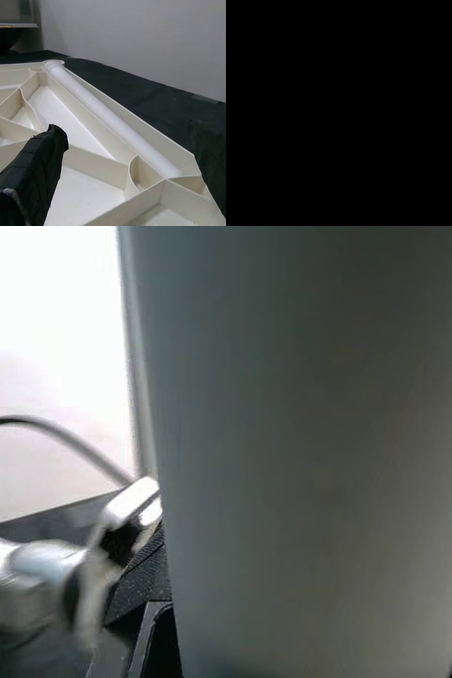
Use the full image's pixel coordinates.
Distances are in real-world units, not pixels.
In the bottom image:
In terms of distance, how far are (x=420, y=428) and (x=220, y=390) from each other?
2.1 centimetres

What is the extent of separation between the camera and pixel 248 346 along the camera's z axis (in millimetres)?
38

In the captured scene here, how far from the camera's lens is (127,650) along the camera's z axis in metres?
0.062

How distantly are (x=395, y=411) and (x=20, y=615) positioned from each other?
0.307 m

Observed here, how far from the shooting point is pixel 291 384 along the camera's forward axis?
0.124 feet

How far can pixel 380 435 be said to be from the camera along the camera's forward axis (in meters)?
0.038

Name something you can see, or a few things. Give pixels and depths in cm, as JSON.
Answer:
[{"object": "leg", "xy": [316, 462], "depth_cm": 4.1}]

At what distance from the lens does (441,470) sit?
40 mm

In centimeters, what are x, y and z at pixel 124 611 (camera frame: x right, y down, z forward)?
(-1.7, 2.7, 6.6)

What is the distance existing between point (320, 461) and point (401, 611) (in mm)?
28

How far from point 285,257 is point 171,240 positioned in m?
0.013

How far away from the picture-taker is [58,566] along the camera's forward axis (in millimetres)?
264

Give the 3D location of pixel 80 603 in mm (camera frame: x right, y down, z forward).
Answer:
(-93, 97, 249)

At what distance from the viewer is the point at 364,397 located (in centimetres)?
3.7

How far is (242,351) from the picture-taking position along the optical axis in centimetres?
3.8
